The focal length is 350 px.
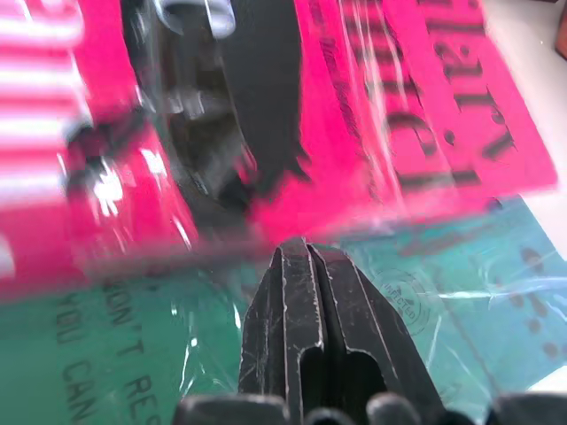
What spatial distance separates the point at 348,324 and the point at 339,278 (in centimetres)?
1.2

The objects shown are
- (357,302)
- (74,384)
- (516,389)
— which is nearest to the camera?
(357,302)

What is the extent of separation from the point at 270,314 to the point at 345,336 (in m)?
0.014

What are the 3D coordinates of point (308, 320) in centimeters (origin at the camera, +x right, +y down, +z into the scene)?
(0.5, 2.0, 6.3)

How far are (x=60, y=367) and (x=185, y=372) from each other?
0.033m

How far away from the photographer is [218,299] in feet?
0.363

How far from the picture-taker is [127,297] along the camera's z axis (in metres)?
0.107

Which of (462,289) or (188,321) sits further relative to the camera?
(462,289)

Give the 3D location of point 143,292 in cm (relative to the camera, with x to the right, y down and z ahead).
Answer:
(-4.2, 2.5, 10.9)

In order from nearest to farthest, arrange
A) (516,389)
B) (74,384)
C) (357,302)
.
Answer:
1. (357,302)
2. (74,384)
3. (516,389)

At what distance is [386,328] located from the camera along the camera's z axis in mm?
64

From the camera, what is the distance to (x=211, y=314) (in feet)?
0.359

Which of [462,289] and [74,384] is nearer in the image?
[74,384]

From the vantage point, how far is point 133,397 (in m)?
0.095

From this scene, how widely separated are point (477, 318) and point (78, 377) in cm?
13.6

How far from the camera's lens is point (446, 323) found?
0.424ft

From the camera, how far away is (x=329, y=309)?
6.7 centimetres

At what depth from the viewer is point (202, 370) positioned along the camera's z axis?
0.103 meters

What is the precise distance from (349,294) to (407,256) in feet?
0.242

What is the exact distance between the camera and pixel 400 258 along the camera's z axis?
5.20 inches

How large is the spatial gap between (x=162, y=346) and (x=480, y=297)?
120 millimetres

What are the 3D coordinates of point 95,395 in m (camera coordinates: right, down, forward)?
(-0.049, 0.049, 0.093)
